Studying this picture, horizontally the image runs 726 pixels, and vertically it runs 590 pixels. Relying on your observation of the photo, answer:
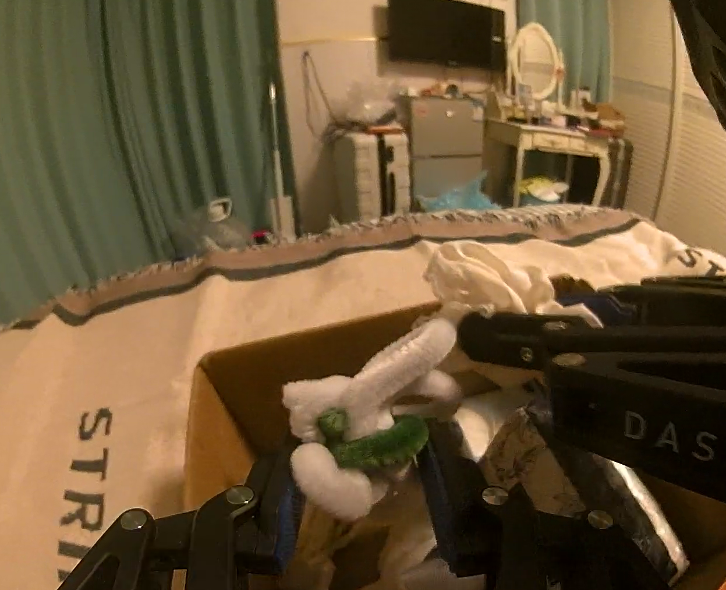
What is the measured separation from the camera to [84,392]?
26.2cm

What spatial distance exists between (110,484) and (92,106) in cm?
177.2

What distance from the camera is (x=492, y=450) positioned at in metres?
0.15

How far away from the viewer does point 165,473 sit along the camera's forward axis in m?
0.20

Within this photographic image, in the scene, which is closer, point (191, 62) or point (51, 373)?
point (51, 373)

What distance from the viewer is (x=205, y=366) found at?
6.34 inches

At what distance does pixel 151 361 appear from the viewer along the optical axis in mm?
285

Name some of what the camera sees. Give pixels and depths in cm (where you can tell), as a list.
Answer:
- white vanity desk (557, 138): 162.0 cm
- wall television (446, 29)
- oval mirror (536, 54)

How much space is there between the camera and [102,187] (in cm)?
126.7

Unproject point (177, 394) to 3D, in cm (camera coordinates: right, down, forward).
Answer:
(-14.6, 7.4, 24.6)

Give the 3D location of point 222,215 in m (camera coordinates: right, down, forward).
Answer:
(-0.575, -0.341, 1.387)

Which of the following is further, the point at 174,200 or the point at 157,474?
the point at 174,200

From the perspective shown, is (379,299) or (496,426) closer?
(496,426)

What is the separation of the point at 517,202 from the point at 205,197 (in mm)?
1707

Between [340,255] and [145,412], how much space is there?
0.26 meters

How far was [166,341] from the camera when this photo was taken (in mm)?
301

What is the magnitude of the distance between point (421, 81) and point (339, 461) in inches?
81.08

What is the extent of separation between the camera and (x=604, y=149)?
167.7 centimetres
